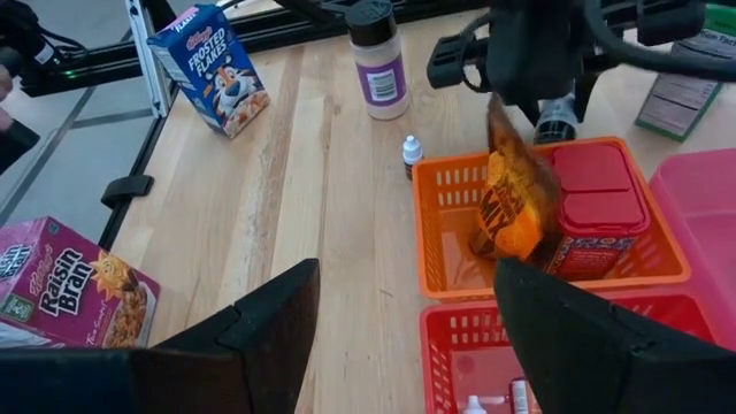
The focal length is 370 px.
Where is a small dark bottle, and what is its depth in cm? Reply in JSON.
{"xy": [556, 125], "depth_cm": 31.0}
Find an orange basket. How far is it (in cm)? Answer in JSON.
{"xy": [455, 274], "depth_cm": 29.3}
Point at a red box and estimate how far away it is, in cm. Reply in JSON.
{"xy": [604, 219], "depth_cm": 20.6}
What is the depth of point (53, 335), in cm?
23.5
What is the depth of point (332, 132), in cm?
41.2
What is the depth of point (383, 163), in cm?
37.3
